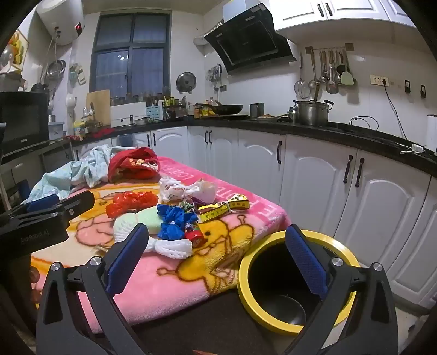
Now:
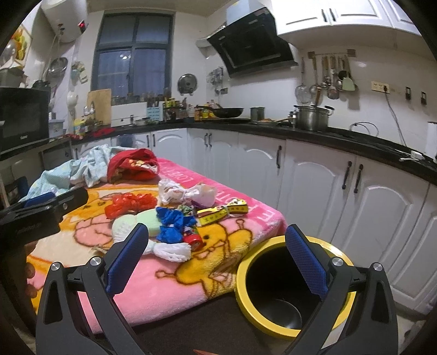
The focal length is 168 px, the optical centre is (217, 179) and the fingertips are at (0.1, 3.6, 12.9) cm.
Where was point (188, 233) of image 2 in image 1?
[189, 230]
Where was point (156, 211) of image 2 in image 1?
[157, 208]
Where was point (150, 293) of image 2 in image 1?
[152, 290]
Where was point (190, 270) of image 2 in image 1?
[191, 266]
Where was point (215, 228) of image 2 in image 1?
[216, 225]
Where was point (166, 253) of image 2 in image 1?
[167, 250]
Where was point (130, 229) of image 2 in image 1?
[131, 229]
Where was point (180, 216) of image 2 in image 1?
[181, 213]
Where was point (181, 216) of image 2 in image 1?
[182, 212]
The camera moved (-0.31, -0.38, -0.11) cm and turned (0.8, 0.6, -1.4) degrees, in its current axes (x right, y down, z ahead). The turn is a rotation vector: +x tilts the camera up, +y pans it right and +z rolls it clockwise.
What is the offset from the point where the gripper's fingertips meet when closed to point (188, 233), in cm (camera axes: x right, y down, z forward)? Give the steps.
Match in image 1: (189, 230)
Lens distortion: small
Corrected for the turn = (189, 230) rotated by (-0.8, -0.6, 1.4) degrees = (186, 232)
Parallax in x = 186 - 188 = -2 px, too small to triangulate
Depth: about 29.6 cm
Right of the camera: about -5.3 cm
Down from the camera: about 10.1 cm
Offset = (right, down, depth) - fingertips = (-5.3, 10.1, 29.6) - (0.1, 3.6, 12.9) = (-5.4, 6.5, 16.7) cm
Is that point where the fingertips would close? no
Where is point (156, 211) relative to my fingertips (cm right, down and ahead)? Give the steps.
Match in image 1: (157, 208)
Lens distortion: small
Corrected for the turn = (157, 208) rotated by (-0.8, -0.6, 1.4) degrees = (154, 209)
Parallax in x = 154 - 156 = -2 px, too small to triangulate
Depth: about 31.5 cm
Right of the camera: about -12.0 cm
Down from the camera: about 6.4 cm
Offset = (right, down, depth) - fingertips = (-12.0, 6.4, 31.5) - (0.1, 3.6, 12.9) = (-12.1, 2.8, 18.6) cm
Is that point where the fingertips would close? no
